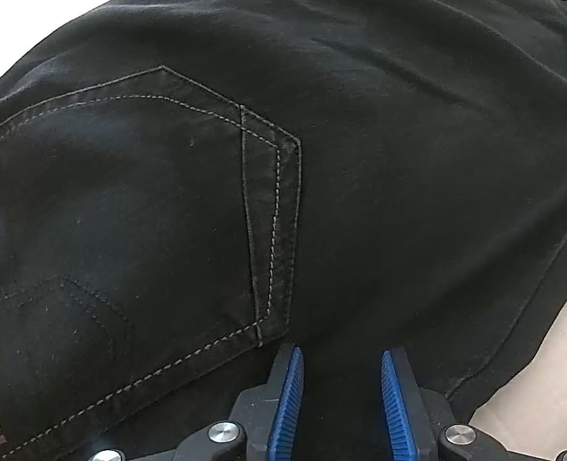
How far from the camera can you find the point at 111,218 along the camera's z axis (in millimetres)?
117

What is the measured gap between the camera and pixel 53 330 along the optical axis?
101 mm

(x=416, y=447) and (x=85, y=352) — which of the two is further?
(x=85, y=352)

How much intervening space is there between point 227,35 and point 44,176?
88 millimetres

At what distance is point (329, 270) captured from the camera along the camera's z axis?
5.13 inches

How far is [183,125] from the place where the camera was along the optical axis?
134 millimetres

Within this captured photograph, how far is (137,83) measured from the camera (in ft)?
0.45

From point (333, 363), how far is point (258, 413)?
0.05m

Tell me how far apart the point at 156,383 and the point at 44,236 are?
0.06 meters

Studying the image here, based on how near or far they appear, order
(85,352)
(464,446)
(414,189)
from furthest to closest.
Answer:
(414,189) → (85,352) → (464,446)

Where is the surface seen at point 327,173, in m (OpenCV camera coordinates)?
(0.015, -0.020, 0.138)

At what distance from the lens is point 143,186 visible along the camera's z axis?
0.402ft

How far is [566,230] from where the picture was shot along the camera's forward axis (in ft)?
0.51

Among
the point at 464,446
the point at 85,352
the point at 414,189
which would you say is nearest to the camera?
the point at 464,446

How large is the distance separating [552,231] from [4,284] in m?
0.22

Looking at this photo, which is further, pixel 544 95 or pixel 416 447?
pixel 544 95

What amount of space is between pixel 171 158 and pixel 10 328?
0.08 metres

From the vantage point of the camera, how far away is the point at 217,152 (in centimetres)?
13.3

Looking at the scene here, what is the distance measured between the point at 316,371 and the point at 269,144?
0.08m

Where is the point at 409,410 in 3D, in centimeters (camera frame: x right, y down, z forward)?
(2.8, 4.0, 7.8)

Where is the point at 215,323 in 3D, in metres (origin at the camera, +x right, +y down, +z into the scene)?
(-0.022, 0.028, 0.118)

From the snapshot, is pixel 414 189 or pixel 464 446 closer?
pixel 464 446

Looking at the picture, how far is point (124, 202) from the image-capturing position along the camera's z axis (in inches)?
4.70
